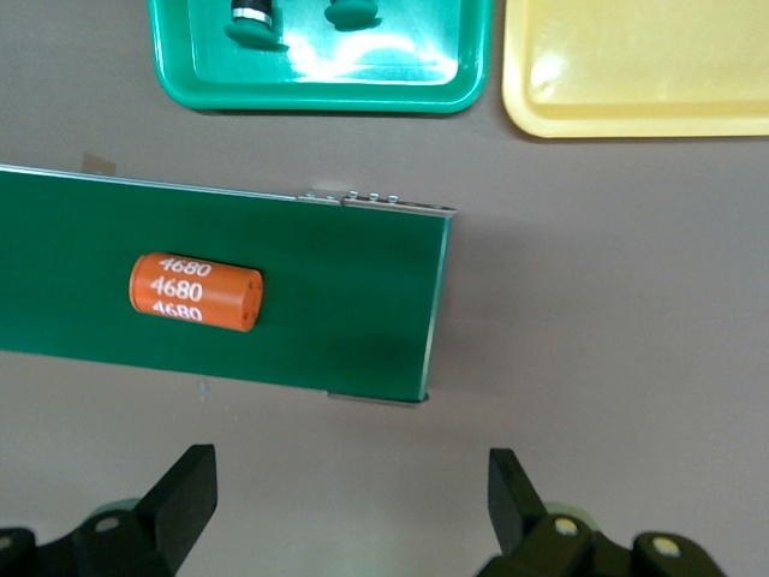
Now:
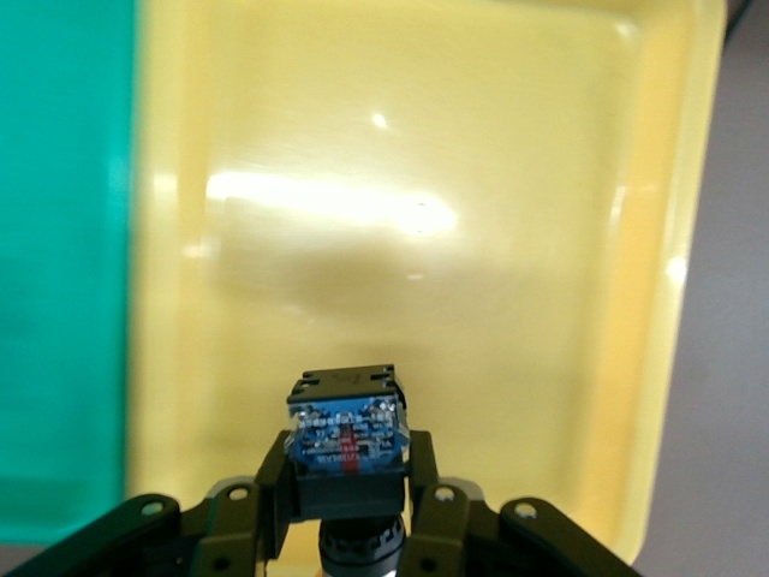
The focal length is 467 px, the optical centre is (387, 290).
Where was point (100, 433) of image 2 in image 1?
[468, 37]
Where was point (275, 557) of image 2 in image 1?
on the gripper
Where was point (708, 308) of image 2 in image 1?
out of view
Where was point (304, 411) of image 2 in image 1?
out of view
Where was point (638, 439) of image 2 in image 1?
out of view
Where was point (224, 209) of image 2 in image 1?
out of view
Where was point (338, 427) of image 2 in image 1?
out of view
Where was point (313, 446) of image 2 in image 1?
moved
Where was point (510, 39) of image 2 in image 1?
out of view
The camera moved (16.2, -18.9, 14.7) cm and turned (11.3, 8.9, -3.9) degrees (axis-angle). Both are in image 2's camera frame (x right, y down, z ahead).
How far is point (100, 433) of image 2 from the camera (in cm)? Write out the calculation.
In image 1: (468, 37)
Lens distortion: small
Without the rotation = (468, 37) rotated by (-11.3, -8.9, 3.9) degrees = (403, 152)
Disparity in x = 403 − 100 = 303 px
Pixels from centre = 403 − 387 = 16 px
Depth = (focal length × move right − pixels from centre × move ahead) / disparity = (467 × 16.2 − 16 × 14.7) / 303 = (7565.4 − 235.2) / 303 = 7330.2 / 303 = 24.2 cm
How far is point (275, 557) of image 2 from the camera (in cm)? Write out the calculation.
In image 1: it moves with the camera, so can't triangulate
Depth ≈ 12.7 cm
